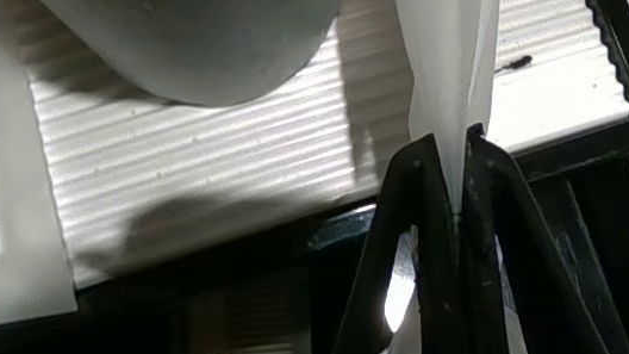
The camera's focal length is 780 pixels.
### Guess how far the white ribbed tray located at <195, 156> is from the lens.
17.6 cm

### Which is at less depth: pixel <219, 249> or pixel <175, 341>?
pixel <219, 249>

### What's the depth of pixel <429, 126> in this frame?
12.3 cm

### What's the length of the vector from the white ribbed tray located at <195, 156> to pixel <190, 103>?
1.2 cm

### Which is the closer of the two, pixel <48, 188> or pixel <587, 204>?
pixel <48, 188>

